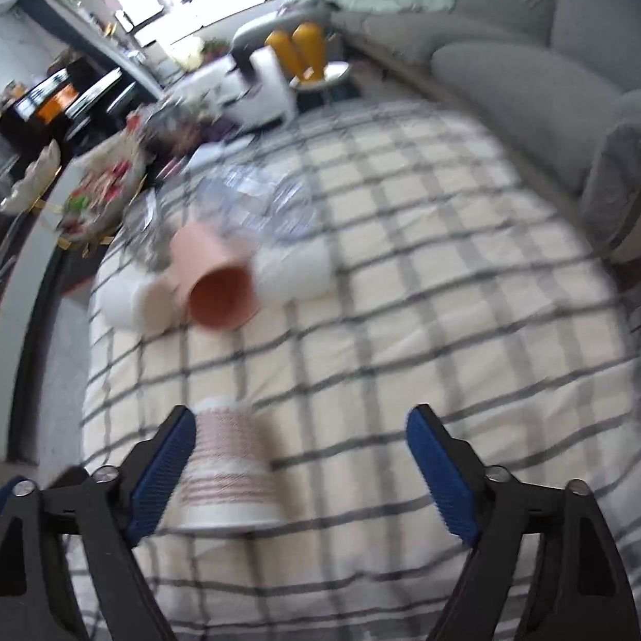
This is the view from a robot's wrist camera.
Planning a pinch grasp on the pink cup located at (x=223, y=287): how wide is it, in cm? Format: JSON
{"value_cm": 6.0}
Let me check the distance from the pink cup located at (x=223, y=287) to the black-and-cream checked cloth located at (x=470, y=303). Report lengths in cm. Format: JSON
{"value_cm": 21.3}
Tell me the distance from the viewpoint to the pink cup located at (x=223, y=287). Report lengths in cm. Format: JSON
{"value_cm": 28.3}
